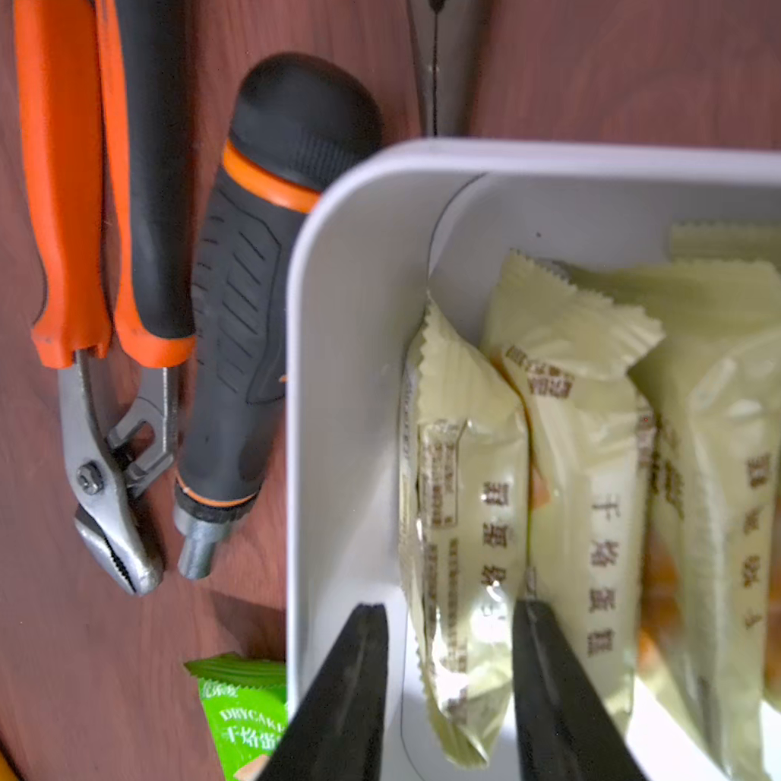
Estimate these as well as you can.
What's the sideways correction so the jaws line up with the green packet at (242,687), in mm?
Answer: Around 72 millimetres left.
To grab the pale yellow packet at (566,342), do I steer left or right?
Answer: Right, judging by the image.
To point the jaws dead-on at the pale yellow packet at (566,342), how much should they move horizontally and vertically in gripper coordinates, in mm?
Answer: The gripper should go 18 millimetres right and 49 millimetres up.
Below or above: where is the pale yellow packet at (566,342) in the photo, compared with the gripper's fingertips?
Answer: In the photo, the pale yellow packet at (566,342) is above the gripper's fingertips.
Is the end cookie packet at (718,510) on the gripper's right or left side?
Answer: That's right.
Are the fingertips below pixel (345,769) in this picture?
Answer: No.
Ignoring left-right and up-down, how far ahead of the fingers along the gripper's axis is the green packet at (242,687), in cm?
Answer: The green packet at (242,687) is 4.1 centimetres ahead.
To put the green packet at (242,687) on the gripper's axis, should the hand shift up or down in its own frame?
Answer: In the gripper's frame, the vertical direction toward the green packet at (242,687) is down.
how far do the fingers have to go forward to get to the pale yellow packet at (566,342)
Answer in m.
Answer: 0.018 metres from the fingertips.
